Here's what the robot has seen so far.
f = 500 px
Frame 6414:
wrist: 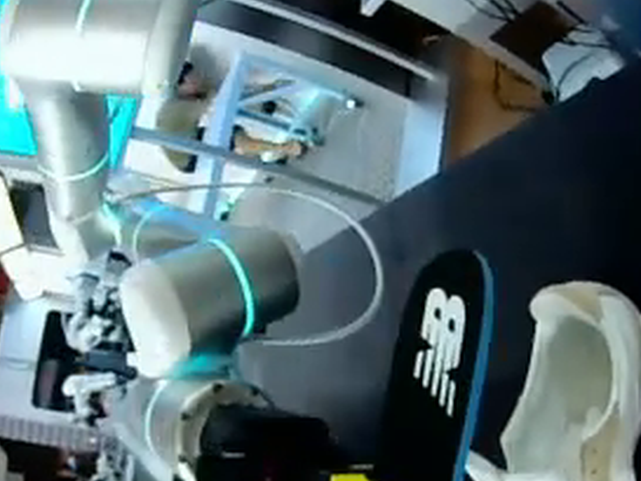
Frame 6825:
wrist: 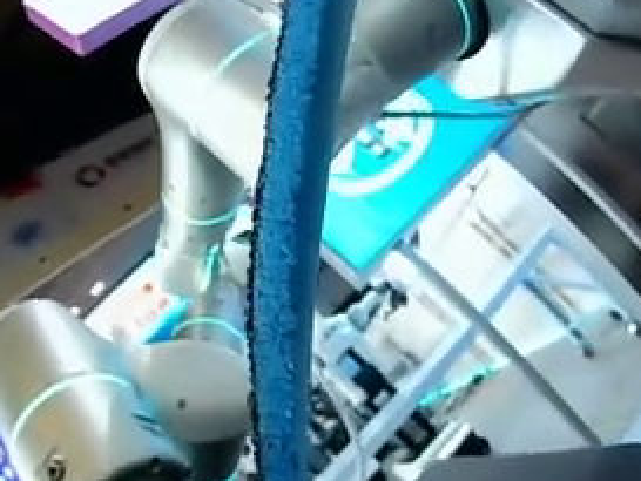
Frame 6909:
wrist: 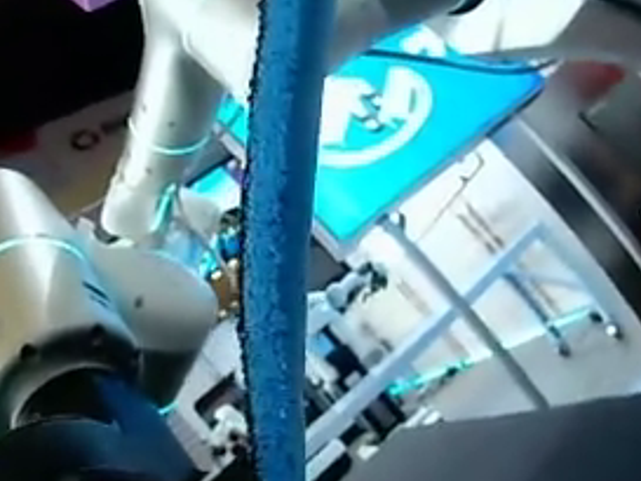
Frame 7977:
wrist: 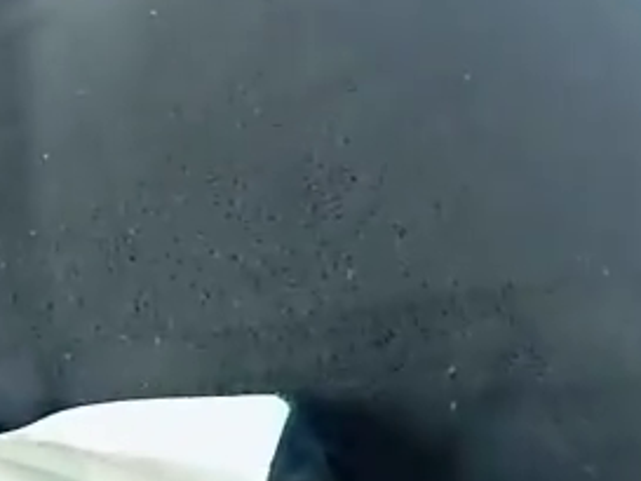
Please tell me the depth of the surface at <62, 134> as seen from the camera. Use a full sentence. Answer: The distance between the lens and the surface at <62, 134> is 15.6 cm.
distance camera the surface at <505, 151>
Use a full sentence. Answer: The distance between the lens and the surface at <505, 151> is 16.5 cm.
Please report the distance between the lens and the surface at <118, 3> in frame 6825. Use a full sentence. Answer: Looking through the camera, the surface at <118, 3> in frame 6825 is about 204.8 cm away.
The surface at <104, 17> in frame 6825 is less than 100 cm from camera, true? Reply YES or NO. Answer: NO
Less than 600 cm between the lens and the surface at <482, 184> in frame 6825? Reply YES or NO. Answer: YES
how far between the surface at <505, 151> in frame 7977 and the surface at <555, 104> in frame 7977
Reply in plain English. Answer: Straight-line distance, the surface at <505, 151> in frame 7977 to the surface at <555, 104> in frame 7977: 3.4 cm.
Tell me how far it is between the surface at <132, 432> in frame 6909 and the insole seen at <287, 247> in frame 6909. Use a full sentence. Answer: The real-world distance between the surface at <132, 432> in frame 6909 and the insole seen at <287, 247> in frame 6909 is approximately 14.3 cm.
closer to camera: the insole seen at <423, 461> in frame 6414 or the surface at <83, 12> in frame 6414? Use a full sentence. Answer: In the comparison between the insole seen at <423, 461> in frame 6414 and the surface at <83, 12> in frame 6414, the closer to the camera is the insole seen at <423, 461> in frame 6414.
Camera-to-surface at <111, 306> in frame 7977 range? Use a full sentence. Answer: The range from the camera to the surface at <111, 306> in frame 7977 is 14.3 cm.
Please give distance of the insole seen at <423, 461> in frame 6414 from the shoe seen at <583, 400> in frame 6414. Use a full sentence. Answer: In the real scene, the insole seen at <423, 461> in frame 6414 and the shoe seen at <583, 400> in frame 6414 are separated by 21.1 cm, point to point.
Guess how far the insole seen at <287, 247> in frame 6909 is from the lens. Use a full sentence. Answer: The camera is separated from the insole seen at <287, 247> in frame 6909 by 6.2 cm.
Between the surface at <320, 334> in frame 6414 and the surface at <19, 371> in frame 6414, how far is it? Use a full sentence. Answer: The real-world distance between the surface at <19, 371> in frame 6414 and the surface at <320, 334> in frame 6414 is approximately 661.1 cm.
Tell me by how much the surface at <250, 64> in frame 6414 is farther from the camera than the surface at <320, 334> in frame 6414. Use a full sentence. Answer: How much farther the surface at <250, 64> in frame 6414 is than the surface at <320, 334> in frame 6414 from the camera: 181.2 cm.
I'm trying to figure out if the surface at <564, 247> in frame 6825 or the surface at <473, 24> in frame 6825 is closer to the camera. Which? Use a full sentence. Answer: Between the surface at <564, 247> in frame 6825 and the surface at <473, 24> in frame 6825, the lens is nearest to the surface at <473, 24> in frame 6825.
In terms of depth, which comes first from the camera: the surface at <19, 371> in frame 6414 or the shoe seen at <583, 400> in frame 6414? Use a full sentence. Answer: In the comparison between the surface at <19, 371> in frame 6414 and the shoe seen at <583, 400> in frame 6414, the closer to the camera is the shoe seen at <583, 400> in frame 6414.
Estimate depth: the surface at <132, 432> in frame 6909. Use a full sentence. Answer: From the lens, the surface at <132, 432> in frame 6909 is about 16.7 cm away.
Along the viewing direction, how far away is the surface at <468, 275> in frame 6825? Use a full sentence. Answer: The surface at <468, 275> in frame 6825 lies at roughly 405.6 cm from the camera.
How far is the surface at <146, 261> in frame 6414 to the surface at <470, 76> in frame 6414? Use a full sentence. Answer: The estimated distance from the surface at <470, 76> in frame 6414 to the surface at <146, 261> in frame 6414 is 190.8 cm.
